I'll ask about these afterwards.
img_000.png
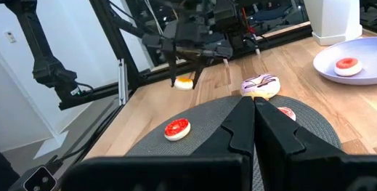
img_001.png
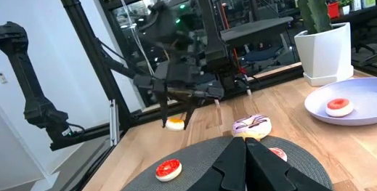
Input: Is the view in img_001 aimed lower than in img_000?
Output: No
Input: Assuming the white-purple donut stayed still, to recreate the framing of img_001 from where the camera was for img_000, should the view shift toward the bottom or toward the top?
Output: Toward the top
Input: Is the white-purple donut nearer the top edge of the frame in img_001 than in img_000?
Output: No
